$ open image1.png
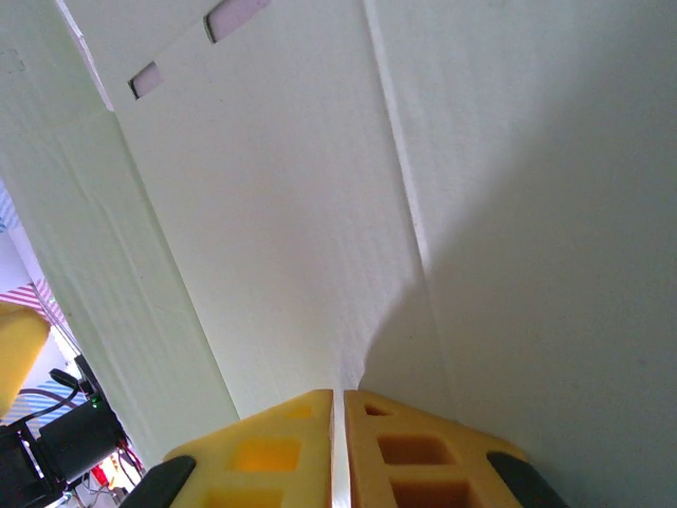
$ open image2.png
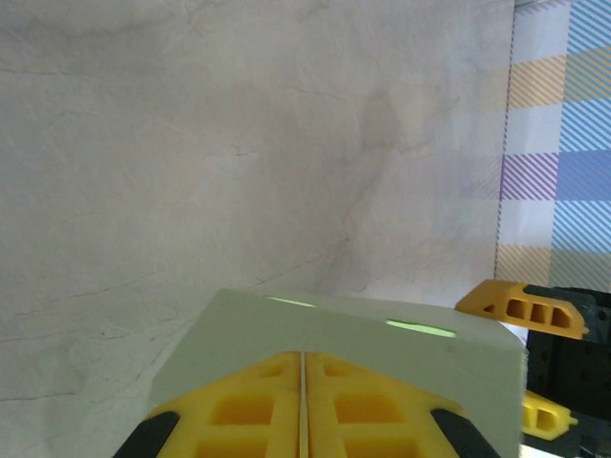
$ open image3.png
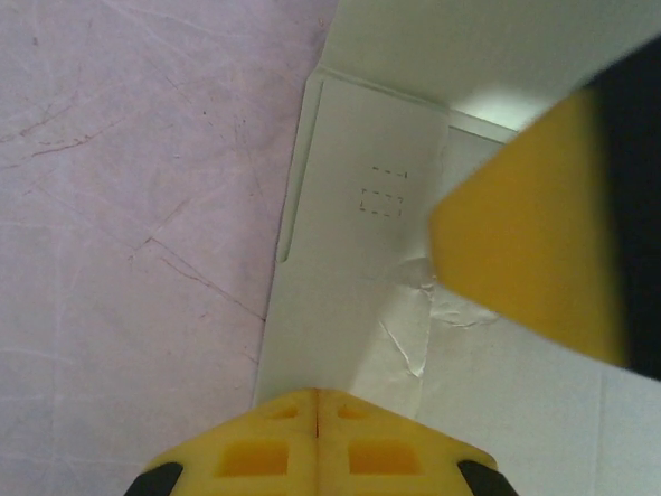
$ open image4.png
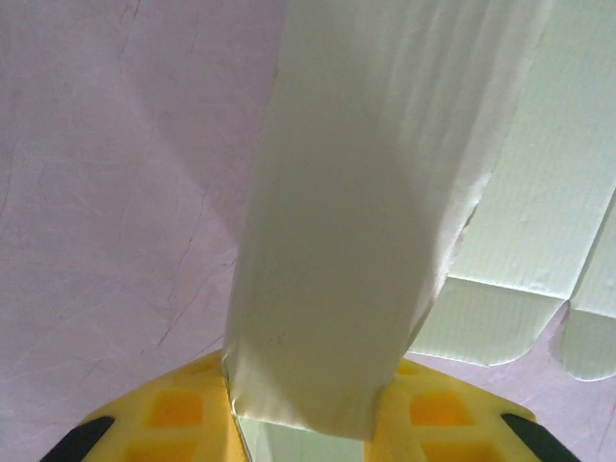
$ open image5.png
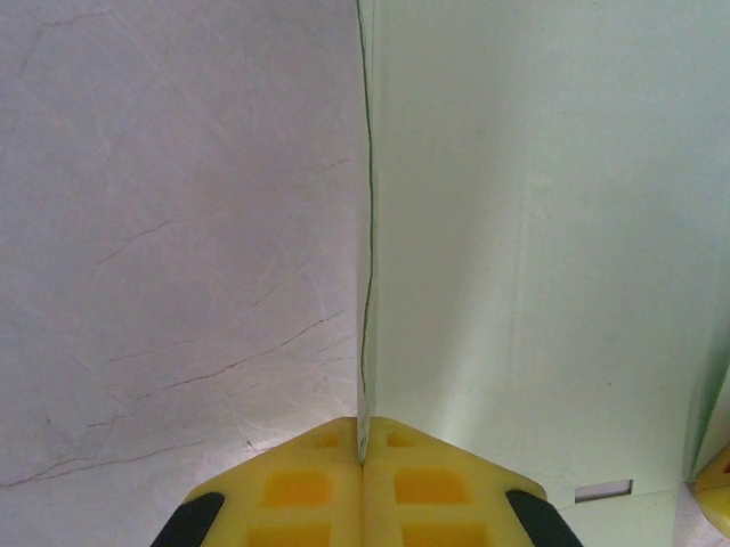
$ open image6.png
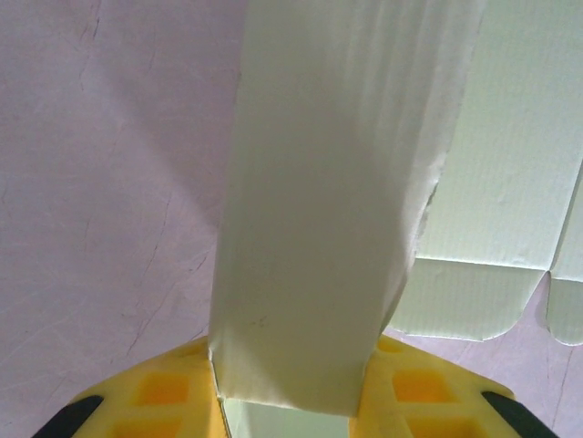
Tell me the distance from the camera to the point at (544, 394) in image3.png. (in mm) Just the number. 121
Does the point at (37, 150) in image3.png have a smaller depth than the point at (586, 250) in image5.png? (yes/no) yes
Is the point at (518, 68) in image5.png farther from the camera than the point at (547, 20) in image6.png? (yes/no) no
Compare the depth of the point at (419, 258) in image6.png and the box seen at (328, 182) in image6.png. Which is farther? point at (419, 258) in image6.png
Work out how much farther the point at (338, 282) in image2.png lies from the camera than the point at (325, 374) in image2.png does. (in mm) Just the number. 226
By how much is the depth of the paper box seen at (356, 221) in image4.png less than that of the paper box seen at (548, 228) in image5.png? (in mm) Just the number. 50
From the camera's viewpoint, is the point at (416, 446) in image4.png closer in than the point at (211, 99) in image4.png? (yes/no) yes
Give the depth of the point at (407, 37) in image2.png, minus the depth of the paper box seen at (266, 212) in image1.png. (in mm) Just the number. 274
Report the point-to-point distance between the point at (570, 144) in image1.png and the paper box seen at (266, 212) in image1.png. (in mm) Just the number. 60
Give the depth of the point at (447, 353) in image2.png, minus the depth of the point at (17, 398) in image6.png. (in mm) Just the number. -85
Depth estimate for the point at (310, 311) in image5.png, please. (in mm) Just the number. 104
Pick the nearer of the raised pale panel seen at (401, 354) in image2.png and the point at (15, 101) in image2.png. raised pale panel seen at (401, 354) in image2.png
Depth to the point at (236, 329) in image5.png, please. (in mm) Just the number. 101
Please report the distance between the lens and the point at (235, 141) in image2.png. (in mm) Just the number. 214
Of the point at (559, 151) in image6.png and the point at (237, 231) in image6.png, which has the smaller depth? point at (237, 231) in image6.png
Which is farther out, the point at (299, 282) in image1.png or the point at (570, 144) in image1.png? point at (299, 282) in image1.png
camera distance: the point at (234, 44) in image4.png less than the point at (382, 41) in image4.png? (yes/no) no
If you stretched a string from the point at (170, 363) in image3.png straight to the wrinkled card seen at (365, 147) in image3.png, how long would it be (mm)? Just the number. 65
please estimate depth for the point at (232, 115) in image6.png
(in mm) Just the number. 164
